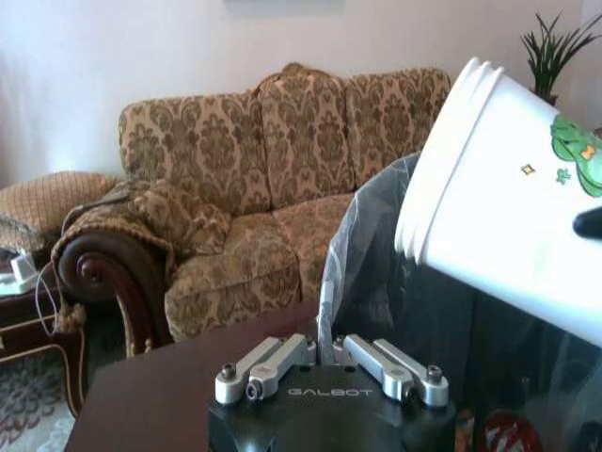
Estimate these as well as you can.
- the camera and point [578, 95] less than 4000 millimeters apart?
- yep
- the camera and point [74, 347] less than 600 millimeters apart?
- nope
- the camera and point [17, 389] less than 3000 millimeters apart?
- yep
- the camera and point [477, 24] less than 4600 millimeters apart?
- yep
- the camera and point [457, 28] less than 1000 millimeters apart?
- nope
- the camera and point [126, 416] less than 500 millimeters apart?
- nope
